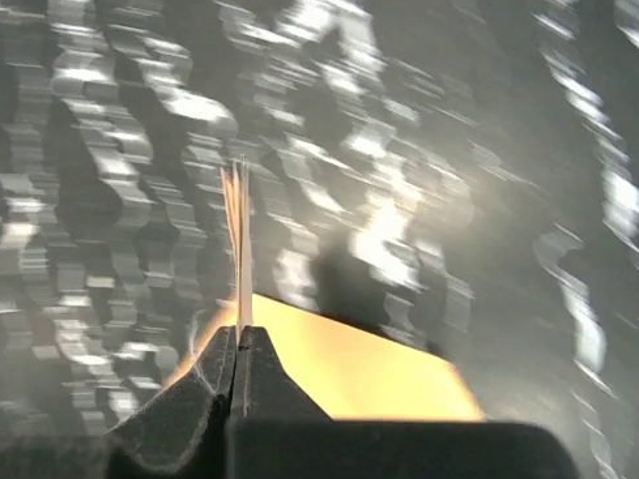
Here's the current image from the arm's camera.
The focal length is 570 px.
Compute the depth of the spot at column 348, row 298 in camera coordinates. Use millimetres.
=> About 326 millimetres.
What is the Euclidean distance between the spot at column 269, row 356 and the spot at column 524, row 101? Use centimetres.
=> 25.3 centimetres or so.
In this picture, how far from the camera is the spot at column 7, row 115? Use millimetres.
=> 350 millimetres.
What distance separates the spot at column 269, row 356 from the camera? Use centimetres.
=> It's 11.9 centimetres away.
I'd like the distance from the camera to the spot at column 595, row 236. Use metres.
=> It's roughly 0.314 metres from the lens.
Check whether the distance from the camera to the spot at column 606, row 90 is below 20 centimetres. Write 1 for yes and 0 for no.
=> 0
